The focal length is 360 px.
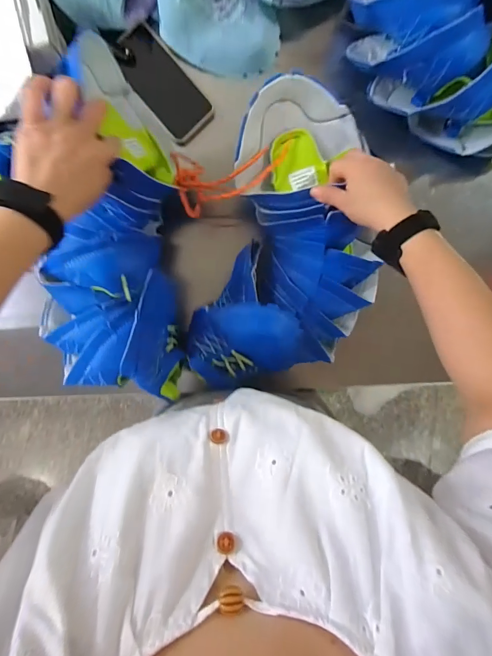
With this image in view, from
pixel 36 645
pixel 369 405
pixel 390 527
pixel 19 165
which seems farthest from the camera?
pixel 369 405

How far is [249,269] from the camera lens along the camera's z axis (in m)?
0.475

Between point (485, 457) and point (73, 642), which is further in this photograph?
point (485, 457)

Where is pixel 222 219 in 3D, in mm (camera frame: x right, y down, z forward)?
(-43, -195, 643)

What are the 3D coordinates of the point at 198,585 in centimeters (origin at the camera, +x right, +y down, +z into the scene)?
(-2.7, 14.7, 20.4)

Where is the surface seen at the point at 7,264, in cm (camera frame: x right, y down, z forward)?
(-20.1, -5.3, 30.1)

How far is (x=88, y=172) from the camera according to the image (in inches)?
13.39

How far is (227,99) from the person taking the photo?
0.553 m

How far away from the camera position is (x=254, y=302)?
0.464 m

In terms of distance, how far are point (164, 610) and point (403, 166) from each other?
62.1 cm

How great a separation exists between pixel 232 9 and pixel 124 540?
62.5cm

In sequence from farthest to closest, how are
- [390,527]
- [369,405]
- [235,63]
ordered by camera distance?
[369,405]
[235,63]
[390,527]

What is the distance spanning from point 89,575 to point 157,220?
0.436 m

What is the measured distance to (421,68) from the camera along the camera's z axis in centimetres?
44.6

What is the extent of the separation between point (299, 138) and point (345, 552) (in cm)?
43.7

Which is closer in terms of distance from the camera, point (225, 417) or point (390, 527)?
point (390, 527)

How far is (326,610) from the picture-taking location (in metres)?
0.190

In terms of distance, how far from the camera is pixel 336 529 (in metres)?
0.220

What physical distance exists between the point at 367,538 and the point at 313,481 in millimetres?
45

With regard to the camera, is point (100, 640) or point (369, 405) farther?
point (369, 405)

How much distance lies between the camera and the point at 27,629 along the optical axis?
0.562 feet

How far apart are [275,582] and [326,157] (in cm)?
45.6

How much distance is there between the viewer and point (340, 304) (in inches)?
19.33
